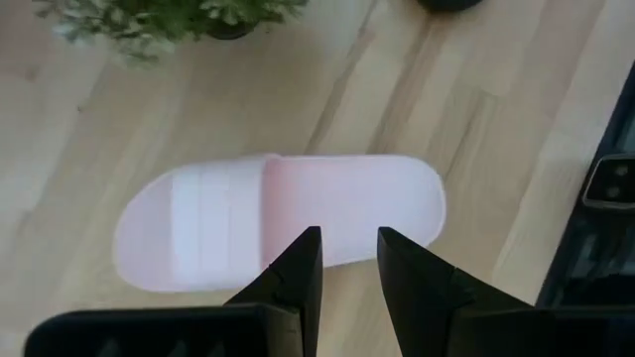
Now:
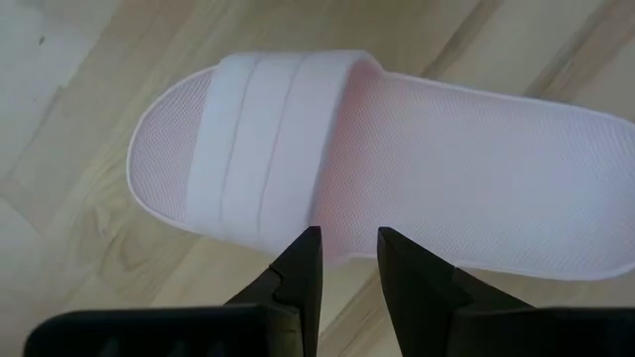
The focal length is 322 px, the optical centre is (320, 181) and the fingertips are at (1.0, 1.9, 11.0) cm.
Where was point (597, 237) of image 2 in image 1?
[421, 221]
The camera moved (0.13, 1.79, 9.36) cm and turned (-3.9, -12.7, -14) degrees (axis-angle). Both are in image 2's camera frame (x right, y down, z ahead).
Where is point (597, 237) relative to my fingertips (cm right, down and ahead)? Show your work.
In image 1: (421, 221)
Lens distortion: small
Without the rotation = (421, 221) rotated by (3.9, 12.7, 14) degrees = (493, 236)
Shift in x = 493 - 597 = -104 px
Pixels from centre = 493 - 320 = 173 px
Depth = (focal length * move right - pixels from centre * move ahead) / shift = (322 * 0.13 - 173 * 9.36) / (-104) = (41.86 - 1619.28) / (-104) = -1577.42 / (-104) = 15.2 cm
Right of the camera ≈ 13.3 cm
Down from the camera ≈ 2.7 cm
From the fingertips = (right, down, depth) - fingertips = (13.3, 2.7, 15.2) - (1.0, 1.9, 11.0) = (12.3, 0.8, 4.2) cm
Between the fingers? no
